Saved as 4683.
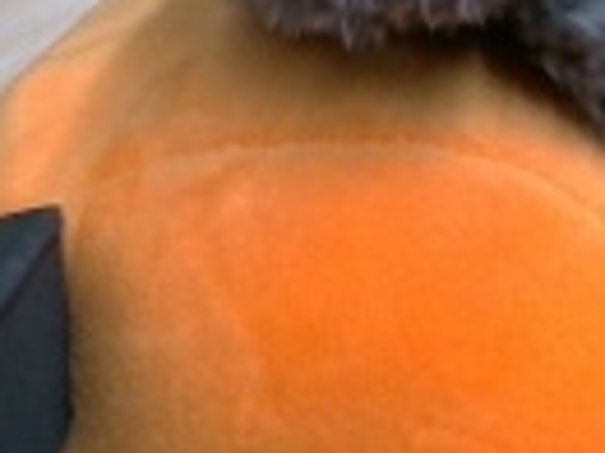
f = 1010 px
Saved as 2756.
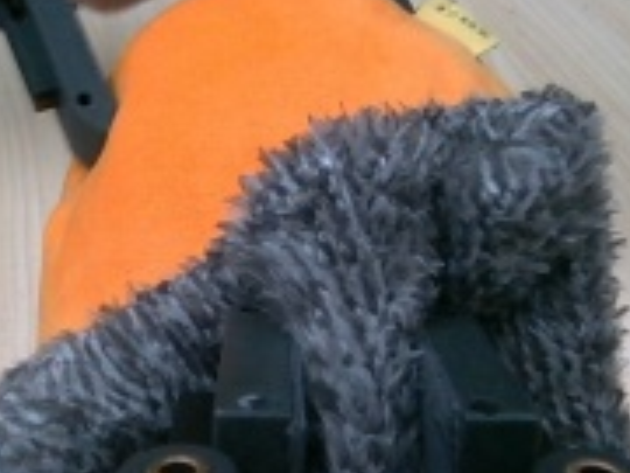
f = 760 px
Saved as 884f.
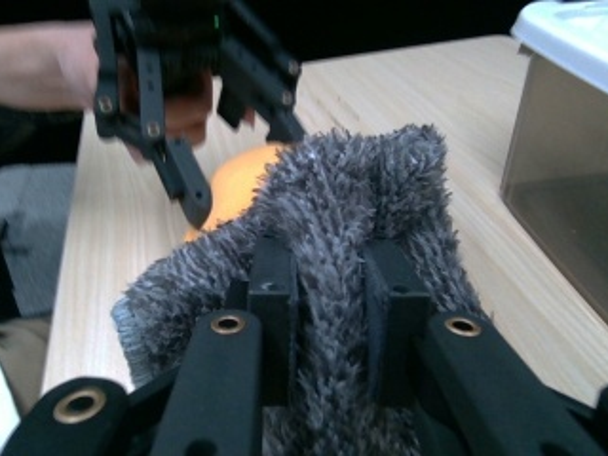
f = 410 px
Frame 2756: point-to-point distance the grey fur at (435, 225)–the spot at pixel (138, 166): 2.5in
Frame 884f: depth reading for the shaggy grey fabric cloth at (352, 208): 3.3in
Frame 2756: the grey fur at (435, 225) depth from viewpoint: 3.3in
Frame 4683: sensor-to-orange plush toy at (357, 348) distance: 3.2in
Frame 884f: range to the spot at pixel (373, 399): 3.1in
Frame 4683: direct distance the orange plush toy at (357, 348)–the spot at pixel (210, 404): 0.5in
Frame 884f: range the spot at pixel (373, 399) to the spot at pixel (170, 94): 8.4in
